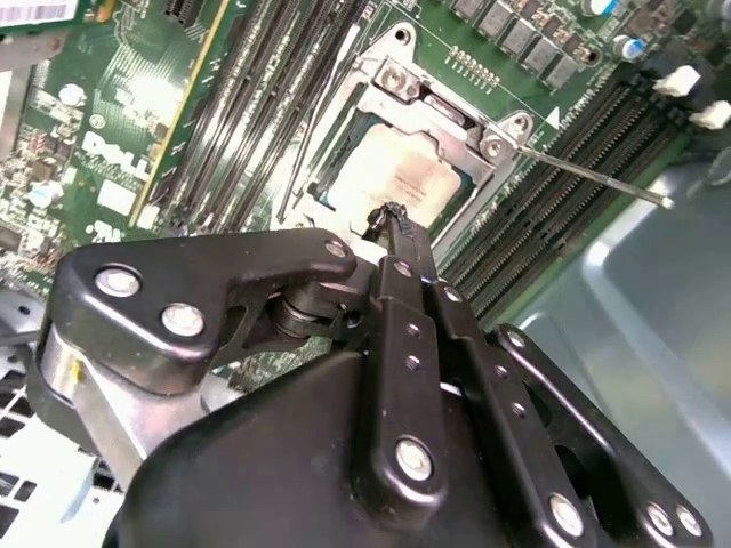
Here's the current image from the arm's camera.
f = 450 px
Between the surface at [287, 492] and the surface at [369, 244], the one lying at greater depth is the surface at [369, 244].
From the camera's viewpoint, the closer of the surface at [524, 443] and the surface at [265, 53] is the surface at [524, 443].
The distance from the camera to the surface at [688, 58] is 15.7 cm.
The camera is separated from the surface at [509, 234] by 20.1 cm.
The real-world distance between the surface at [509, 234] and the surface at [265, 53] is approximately 12.4 cm.
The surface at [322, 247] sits 11.5 cm from the camera.
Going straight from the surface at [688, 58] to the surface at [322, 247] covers 14.8 cm.
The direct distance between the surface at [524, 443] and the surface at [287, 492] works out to 4.2 cm.
